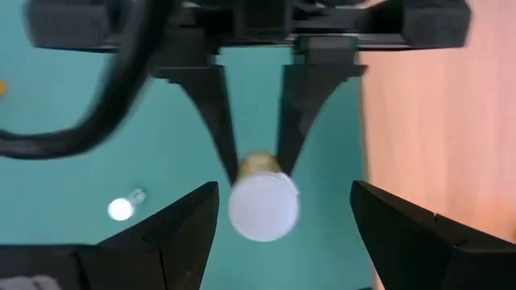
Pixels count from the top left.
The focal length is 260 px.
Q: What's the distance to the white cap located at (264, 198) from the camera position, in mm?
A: That's 94 mm.
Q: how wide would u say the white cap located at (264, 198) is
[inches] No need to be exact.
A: About 1 in.
